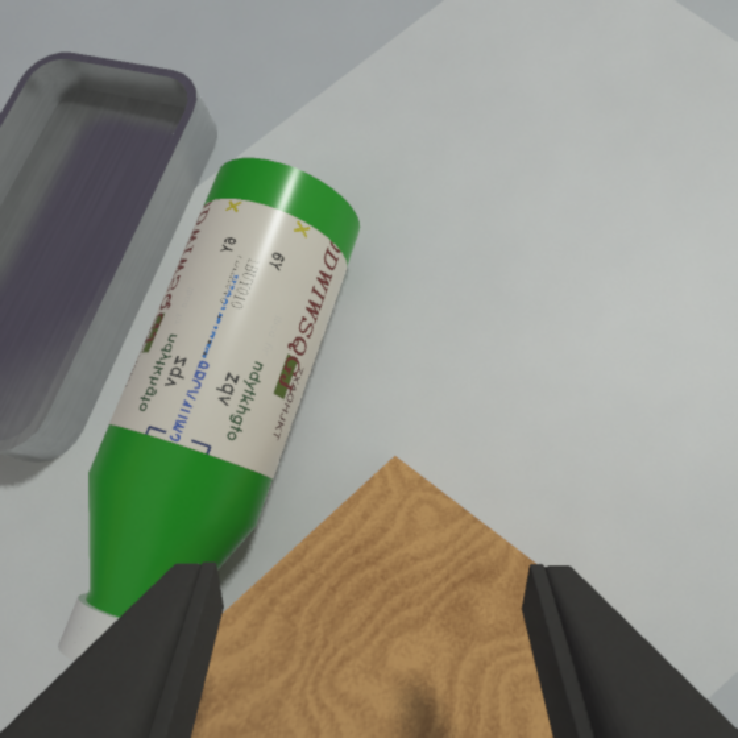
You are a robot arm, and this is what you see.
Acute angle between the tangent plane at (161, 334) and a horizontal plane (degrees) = 28
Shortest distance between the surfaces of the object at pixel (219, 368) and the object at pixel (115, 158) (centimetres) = 2.9
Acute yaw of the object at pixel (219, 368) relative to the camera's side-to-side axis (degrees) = 72
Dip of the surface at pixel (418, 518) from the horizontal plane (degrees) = 40
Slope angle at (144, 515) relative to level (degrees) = 26
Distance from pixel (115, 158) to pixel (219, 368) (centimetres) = 14.0
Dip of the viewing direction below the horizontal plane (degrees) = 70
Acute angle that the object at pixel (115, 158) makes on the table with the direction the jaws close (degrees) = 72
